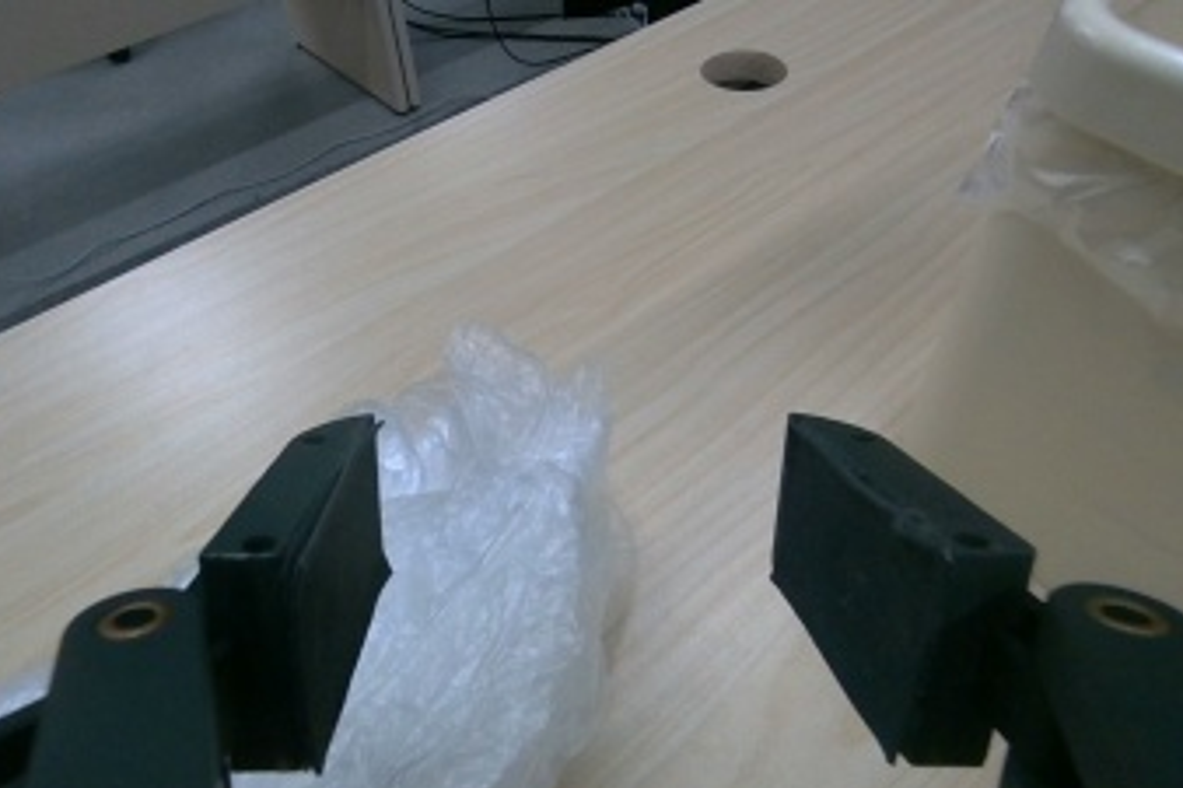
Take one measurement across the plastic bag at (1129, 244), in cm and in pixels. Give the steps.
Real span: about 2.4 cm
Endpoints: (1110, 283), (1166, 174)
Span in the image = sqrt((1166 - 1110)^2 + (283 - 174)^2) = 123 px
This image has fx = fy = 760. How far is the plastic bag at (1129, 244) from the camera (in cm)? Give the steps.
Depth = focal length * real span / span in the image = 760 * 2.4 / 123 = 14.8 cm
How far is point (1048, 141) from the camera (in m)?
0.17
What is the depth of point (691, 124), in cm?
41.5
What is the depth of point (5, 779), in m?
0.06
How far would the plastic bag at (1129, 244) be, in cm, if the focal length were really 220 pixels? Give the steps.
Depth = focal length * real span / span in the image = 220 * 2.4 / 123 = 4.3 cm
